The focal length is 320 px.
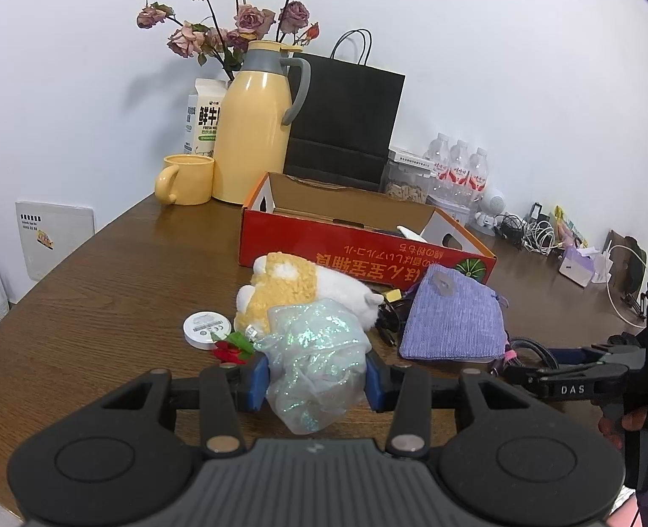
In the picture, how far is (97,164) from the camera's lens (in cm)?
73.1

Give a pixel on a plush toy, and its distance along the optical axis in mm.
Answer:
(293, 292), 246 mm

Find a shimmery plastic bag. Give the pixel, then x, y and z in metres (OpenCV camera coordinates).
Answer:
(314, 364), at (-0.004, 0.041, 0.125)

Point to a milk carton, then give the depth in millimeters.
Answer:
[202,118], 557 millimeters

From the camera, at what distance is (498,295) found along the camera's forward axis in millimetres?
453

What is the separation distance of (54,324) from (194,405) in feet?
0.740

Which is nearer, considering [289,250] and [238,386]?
[238,386]

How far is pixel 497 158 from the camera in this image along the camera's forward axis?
2.605 ft

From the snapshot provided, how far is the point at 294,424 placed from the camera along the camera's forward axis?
12.9cm

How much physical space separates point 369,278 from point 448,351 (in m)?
0.146

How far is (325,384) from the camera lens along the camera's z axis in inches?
4.81

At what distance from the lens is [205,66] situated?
654mm

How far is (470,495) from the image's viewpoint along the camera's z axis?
0.132 feet

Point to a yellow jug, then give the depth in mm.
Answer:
[255,131], 507 mm

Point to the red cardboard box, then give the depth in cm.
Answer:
(361, 256), 36.2 cm

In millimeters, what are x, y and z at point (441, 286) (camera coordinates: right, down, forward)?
(124, 23, 318)

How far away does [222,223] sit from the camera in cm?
46.8

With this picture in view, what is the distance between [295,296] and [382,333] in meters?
0.104

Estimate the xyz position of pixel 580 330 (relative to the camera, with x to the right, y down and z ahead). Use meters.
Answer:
(0.450, 0.112, 0.407)

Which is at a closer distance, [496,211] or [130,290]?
[130,290]

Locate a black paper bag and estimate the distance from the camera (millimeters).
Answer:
(344, 127), 650 millimeters

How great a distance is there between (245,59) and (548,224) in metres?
0.934

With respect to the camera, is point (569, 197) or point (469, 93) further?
point (569, 197)
